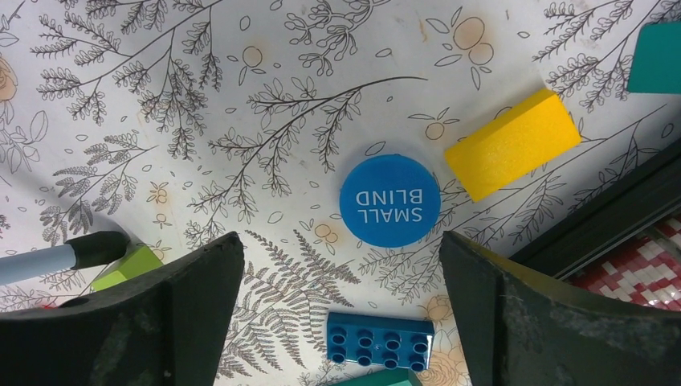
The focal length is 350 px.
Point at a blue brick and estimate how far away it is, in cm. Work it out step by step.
Pixel: (389, 342)
Edges: (327, 337), (431, 347)
Span in the image = √((431 − 327)² + (347 − 337)²) = 104 px
Real span ≈ 6.1 cm
Distance = focal length × real span / span in the image = 350 × 6.1 / 104 = 20.5 cm
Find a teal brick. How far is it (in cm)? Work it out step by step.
Pixel: (656, 67)
Edges: (654, 24), (654, 92)
Span in the image = 92 − 24 = 68 px
Real span ≈ 2.6 cm
Distance = focal length × real span / span in the image = 350 × 2.6 / 68 = 13.4 cm
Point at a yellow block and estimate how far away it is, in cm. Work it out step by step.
Pixel: (532, 133)
Edges: (497, 119), (528, 172)
Span in the image = √((528 − 497)² + (172 − 119)²) = 61 px
Real span ≈ 2.7 cm
Distance = focal length × real span / span in the image = 350 × 2.7 / 61 = 15.5 cm
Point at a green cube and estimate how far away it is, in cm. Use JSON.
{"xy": [140, 261], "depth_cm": 20.2}
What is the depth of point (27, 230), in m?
0.22
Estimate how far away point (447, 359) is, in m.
0.22
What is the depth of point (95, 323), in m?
0.06
